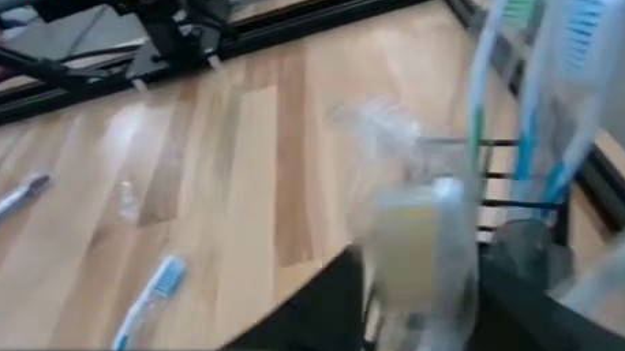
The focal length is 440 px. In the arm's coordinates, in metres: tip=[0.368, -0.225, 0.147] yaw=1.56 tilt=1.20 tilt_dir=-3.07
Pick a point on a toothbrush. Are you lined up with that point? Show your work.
Toothbrush: at (164, 283)
Where the gripper would land if lowered straight down: below the picture
Error right in the picture ≈ -0.196 m
Error up in the picture ≈ 0.126 m
Picture right, in the arm's axes = (cos(yaw), sin(yaw)) = (cos(1.56), sin(1.56)) = (0.011, 1.000)
Picture up, in the arm's axes = (-sin(yaw), cos(yaw)) = (-1.000, 0.011)
Move = error right * picture right + error up * picture up = -0.196 * (0.011, 1.000) + 0.126 * (-1.000, 0.011) = (-0.128, -0.195) m
Target = tip + move = (0.368, -0.225) + (-0.128, -0.195) = (0.240, -0.420) m
Distance to move = sqrt((-0.128)^2 + (-0.195)^2) = 0.233 m
Lined up (within 0.02 m)? 0.233 >= 0.02, so no
